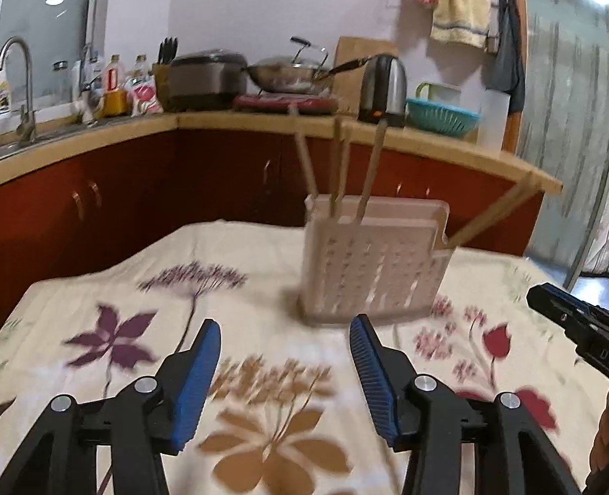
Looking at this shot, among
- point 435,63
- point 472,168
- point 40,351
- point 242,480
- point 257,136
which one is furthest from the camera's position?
point 435,63

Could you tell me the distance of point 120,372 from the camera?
256 millimetres

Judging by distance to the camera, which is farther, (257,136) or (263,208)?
(263,208)

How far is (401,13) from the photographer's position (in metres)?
0.934

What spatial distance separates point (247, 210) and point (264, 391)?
698 millimetres

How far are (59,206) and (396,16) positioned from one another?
53.00 inches

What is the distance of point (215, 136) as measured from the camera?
828 millimetres

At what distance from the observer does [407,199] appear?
2.423 feet

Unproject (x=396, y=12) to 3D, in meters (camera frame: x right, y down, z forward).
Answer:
(0.399, -0.968, 0.938)

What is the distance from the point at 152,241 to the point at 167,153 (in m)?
0.278

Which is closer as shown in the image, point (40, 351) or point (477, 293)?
point (40, 351)

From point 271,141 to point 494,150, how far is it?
76.9 cm

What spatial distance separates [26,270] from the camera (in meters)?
0.442

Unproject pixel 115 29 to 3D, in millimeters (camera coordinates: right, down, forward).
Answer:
(-843, -1009, 915)

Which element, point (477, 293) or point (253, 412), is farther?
point (477, 293)

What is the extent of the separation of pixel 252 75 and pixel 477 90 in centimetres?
89.8

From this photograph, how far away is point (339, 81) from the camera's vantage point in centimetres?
109.5

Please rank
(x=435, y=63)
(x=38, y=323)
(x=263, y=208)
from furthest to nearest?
1. (x=435, y=63)
2. (x=263, y=208)
3. (x=38, y=323)

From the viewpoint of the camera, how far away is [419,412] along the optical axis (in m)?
0.068

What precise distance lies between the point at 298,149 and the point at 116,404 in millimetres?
774

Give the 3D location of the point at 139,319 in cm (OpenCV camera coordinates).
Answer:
(-20.5, 9.0, 33.1)

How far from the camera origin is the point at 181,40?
1234mm

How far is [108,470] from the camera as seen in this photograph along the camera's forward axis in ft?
0.531
